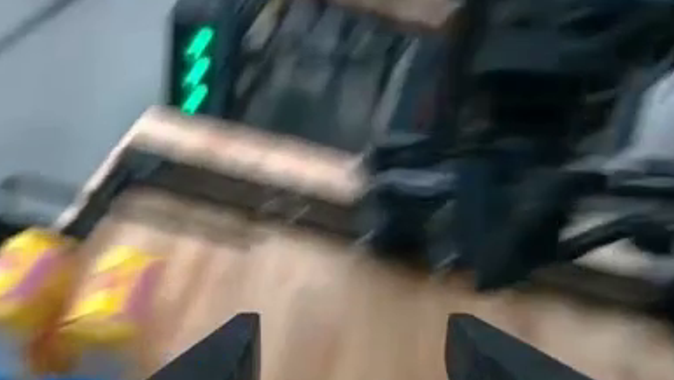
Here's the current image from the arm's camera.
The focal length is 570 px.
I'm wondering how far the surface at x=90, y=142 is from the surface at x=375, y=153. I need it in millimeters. 2044 mm.
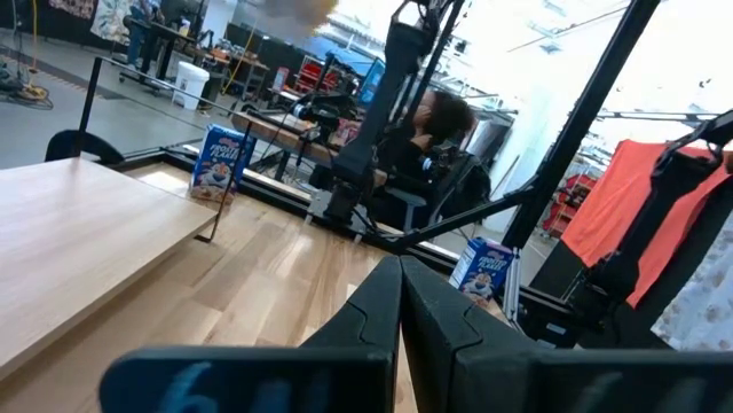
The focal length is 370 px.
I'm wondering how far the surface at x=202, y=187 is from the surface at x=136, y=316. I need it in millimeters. 339 mm.
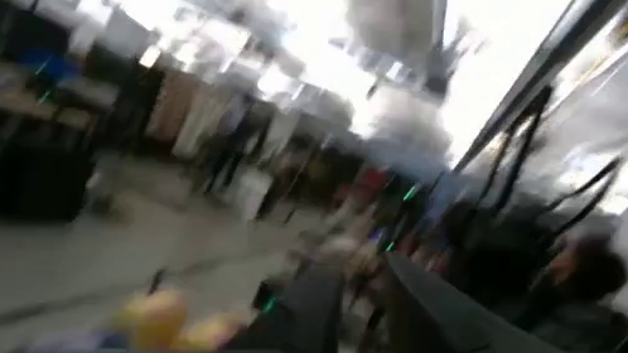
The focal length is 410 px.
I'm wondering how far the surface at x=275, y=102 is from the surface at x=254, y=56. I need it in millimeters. 638 mm.
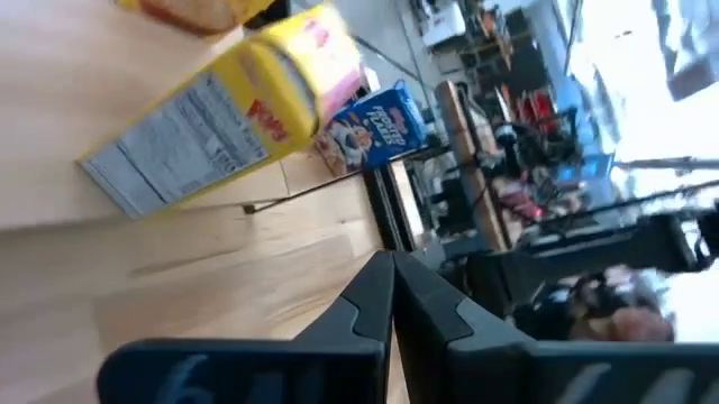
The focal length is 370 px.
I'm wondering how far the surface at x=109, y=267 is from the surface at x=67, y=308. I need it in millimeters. 29 mm.
